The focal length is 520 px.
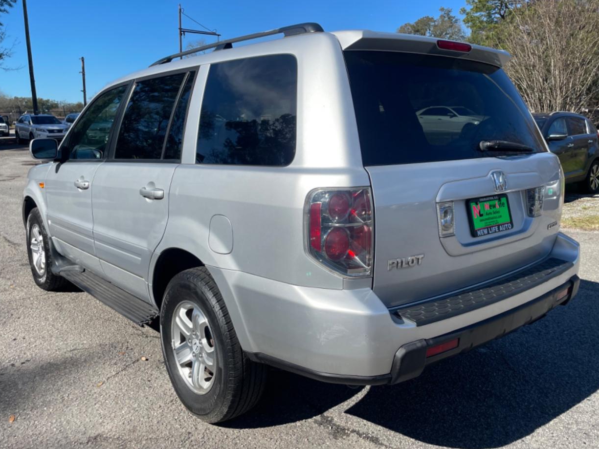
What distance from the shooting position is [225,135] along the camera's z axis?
2.76 m

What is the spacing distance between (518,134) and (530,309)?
3.45 ft

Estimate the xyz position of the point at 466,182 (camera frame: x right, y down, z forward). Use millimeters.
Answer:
(799, -202, 2480)

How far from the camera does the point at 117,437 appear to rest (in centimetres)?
279

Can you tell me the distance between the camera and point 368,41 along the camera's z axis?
2.44 metres

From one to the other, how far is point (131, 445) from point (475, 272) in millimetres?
1950

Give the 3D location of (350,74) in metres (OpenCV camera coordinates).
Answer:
(0.24, -0.69, 2.39)

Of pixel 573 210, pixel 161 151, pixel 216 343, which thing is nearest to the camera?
pixel 216 343

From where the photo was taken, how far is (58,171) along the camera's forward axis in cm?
443

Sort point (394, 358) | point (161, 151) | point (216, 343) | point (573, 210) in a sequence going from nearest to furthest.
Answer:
point (394, 358) → point (216, 343) → point (161, 151) → point (573, 210)

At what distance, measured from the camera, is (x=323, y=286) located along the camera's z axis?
219cm

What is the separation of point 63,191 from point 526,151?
11.5ft

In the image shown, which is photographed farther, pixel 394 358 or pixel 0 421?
pixel 0 421

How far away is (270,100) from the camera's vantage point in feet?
8.40

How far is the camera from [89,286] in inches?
154

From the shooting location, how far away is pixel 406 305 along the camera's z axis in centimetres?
233

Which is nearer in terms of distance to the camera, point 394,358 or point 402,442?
point 394,358

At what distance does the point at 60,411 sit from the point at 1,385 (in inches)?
23.5

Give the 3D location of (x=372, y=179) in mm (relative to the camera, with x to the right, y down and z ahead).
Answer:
(312, -193, 2208)

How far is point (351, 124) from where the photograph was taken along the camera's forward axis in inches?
89.9

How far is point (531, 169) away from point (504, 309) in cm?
85

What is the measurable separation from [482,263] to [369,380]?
878mm

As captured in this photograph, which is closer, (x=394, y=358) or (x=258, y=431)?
(x=394, y=358)
